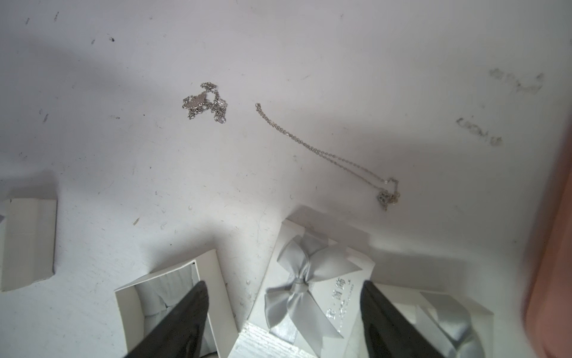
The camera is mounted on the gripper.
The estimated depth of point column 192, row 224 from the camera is 19cm.
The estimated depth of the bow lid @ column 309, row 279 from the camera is 15cm.
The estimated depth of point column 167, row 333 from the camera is 6cm.
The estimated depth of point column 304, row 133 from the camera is 19cm.
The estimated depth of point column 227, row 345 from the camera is 16cm.
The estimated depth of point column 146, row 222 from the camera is 20cm.
